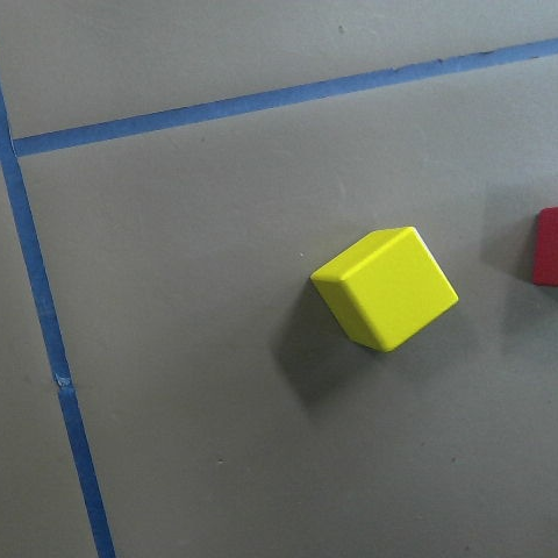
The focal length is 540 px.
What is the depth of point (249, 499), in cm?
32.5
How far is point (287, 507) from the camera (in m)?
0.329
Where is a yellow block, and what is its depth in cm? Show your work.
Location: (386, 290)
Edge pixels: (337, 320), (432, 257)
Size in pixels = √((432 − 337)² + (320 − 257)²) = 114 px
Actual size ≈ 6.3 cm
Depth = focal length × actual size / size in pixels = 540 × 6.3 / 114 = 29.8 cm
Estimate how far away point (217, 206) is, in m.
0.315
